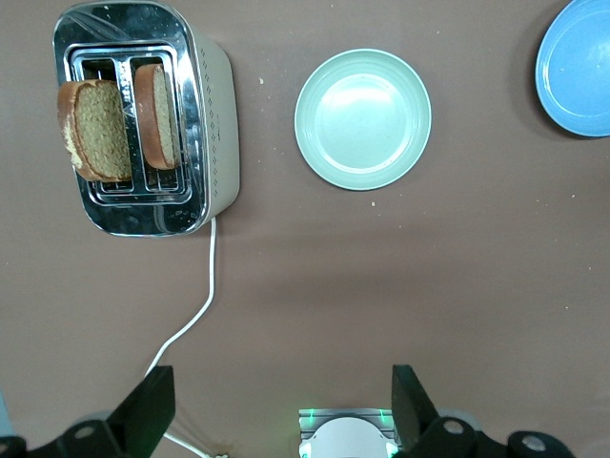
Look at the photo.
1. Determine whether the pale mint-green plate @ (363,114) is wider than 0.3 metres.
no
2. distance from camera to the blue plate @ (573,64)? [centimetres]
Roughly 51.7 centimetres.
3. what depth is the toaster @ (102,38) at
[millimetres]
The toaster @ (102,38) sits about 373 millimetres away.
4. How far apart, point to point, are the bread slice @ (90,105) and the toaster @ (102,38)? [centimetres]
Roughly 7.0 centimetres.
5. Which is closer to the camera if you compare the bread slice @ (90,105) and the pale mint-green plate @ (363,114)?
The bread slice is closer to the camera.
